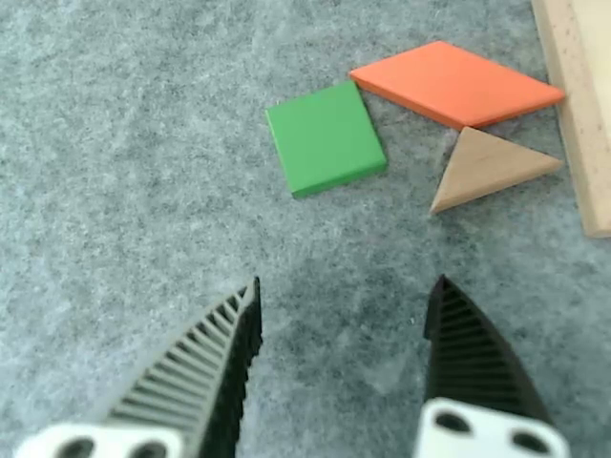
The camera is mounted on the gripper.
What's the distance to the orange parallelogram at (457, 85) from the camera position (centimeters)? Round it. Roughly 15 centimeters.
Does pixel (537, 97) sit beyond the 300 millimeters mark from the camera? No.
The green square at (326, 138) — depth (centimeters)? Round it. The camera is 14 centimeters from the green square at (326, 138).
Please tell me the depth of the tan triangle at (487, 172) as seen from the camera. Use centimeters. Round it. It's about 14 centimeters away.
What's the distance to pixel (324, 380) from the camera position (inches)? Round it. 5 inches.
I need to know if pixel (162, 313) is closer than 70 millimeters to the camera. No.
